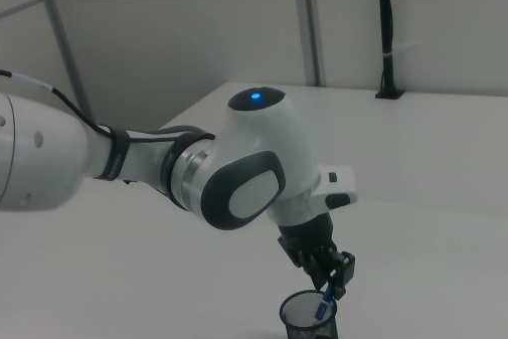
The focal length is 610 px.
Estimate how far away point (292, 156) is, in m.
0.746
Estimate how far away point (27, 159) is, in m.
0.535
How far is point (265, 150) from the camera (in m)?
0.721
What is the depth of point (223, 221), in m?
0.716
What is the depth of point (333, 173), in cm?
81.8
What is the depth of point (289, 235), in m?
0.838
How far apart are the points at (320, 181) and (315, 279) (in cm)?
20.6
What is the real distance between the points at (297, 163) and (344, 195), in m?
0.082
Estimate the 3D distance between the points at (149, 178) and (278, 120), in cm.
18.4
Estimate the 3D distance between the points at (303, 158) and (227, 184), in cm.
11.4
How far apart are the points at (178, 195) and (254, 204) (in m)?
0.096
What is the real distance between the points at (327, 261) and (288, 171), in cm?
17.5
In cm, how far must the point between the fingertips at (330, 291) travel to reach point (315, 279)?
3.1
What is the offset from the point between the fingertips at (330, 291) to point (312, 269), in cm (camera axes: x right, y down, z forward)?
-2.9, -3.6, -1.4
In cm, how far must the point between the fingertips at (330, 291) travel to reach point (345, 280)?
7.2
